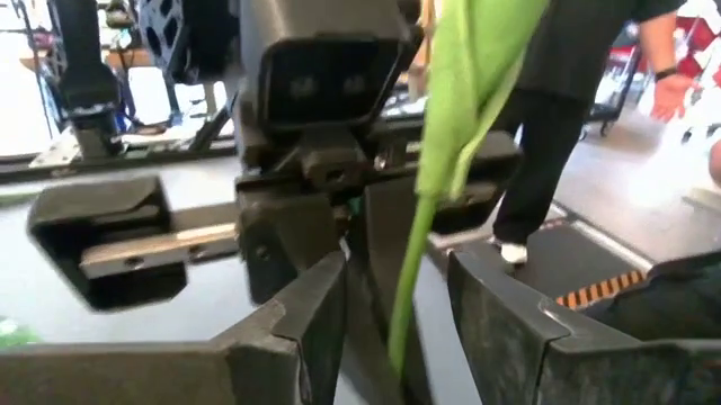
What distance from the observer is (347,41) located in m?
0.108

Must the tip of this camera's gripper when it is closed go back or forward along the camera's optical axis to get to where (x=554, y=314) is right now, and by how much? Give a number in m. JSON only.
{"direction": "back", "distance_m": 0.043}

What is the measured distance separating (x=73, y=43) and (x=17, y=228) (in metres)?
0.229

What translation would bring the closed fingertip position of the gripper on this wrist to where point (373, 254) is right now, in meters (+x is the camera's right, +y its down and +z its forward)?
(-0.007, -0.002, 0.014)

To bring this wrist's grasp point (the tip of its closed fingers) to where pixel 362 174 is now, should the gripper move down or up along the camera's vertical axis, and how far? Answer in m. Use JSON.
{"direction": "up", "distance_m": 0.031}

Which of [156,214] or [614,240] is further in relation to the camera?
[614,240]

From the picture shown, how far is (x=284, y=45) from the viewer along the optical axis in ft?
0.340

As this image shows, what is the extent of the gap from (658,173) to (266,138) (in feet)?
9.907

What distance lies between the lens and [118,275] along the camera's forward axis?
0.406ft

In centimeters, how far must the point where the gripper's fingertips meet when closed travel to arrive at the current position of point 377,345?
2.5

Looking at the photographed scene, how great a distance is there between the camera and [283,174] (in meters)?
0.134

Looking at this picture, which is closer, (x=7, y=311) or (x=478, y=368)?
(x=478, y=368)

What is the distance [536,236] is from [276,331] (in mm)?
1894

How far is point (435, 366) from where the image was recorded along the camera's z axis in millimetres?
273

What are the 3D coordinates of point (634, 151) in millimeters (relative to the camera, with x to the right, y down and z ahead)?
(2063, -417, 2752)

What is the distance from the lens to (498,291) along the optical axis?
3.02 inches

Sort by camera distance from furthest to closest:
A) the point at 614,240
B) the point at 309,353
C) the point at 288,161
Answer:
the point at 614,240 → the point at 288,161 → the point at 309,353

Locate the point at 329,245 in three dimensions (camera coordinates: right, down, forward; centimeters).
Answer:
(-1.2, 1.4, 12.4)

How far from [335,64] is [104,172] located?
22.53 inches

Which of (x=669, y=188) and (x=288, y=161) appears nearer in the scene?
(x=288, y=161)

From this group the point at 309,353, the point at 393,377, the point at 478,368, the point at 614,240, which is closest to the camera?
the point at 309,353

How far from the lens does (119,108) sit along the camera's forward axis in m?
0.528

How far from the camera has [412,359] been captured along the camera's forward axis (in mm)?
110

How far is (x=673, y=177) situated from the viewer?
236.7 cm

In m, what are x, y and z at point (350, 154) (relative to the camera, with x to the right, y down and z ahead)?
(-0.005, -0.019, 0.137)

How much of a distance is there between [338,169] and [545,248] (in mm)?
1757

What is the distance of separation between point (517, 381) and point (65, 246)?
0.403 feet
